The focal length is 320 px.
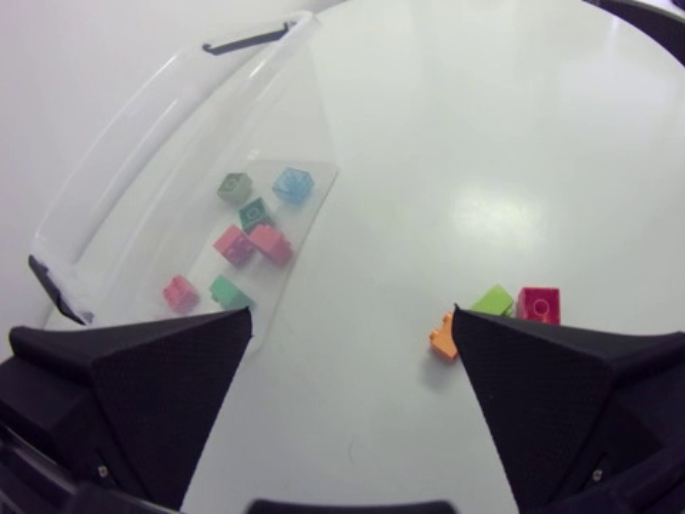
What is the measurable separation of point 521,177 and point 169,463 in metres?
0.345

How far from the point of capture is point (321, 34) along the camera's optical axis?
1.918ft

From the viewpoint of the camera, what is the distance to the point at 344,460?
21.7 centimetres

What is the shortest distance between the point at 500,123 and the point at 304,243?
0.876 feet

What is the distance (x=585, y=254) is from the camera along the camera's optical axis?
231 millimetres

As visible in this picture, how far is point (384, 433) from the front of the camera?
0.721 feet

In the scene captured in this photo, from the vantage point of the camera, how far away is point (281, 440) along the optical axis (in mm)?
236

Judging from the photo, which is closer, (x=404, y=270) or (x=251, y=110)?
(x=251, y=110)

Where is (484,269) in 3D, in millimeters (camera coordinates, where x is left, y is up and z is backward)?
(-121, -12, -258)

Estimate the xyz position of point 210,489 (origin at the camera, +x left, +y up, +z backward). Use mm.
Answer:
(122, -217, -225)

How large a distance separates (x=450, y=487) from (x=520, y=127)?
0.371 meters

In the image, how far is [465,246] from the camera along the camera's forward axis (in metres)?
0.273

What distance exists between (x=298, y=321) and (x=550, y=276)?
8.84 inches

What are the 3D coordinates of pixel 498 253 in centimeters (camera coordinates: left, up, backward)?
(-13.6, 0.1, -26.0)

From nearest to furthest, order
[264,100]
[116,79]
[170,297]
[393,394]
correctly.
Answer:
[170,297]
[264,100]
[393,394]
[116,79]

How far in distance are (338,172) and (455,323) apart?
282 mm

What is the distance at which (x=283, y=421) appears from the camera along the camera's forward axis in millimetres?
244

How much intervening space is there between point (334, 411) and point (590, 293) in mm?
235

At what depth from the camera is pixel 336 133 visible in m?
0.393

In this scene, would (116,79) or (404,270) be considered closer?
(404,270)

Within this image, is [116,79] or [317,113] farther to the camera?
[116,79]

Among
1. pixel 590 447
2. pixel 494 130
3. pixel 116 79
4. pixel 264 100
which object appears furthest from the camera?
pixel 116 79

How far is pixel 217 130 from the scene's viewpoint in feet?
0.526
